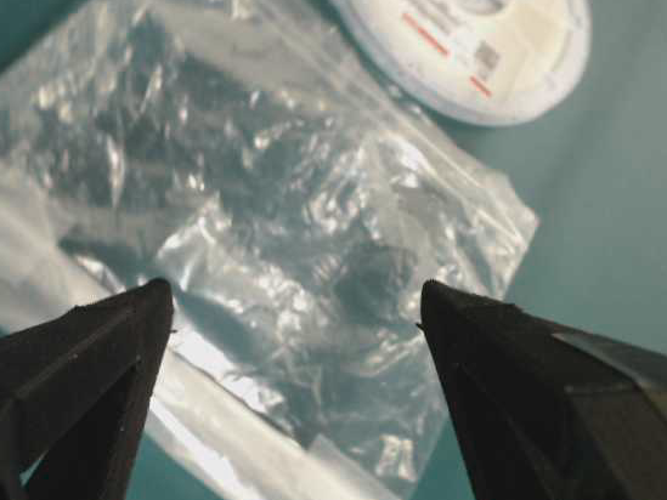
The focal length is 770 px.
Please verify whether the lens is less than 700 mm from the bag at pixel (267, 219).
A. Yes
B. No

A

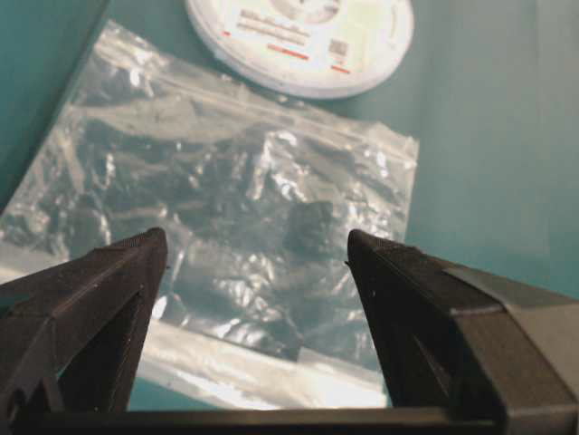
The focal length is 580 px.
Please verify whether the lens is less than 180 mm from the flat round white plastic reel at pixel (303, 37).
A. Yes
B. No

B

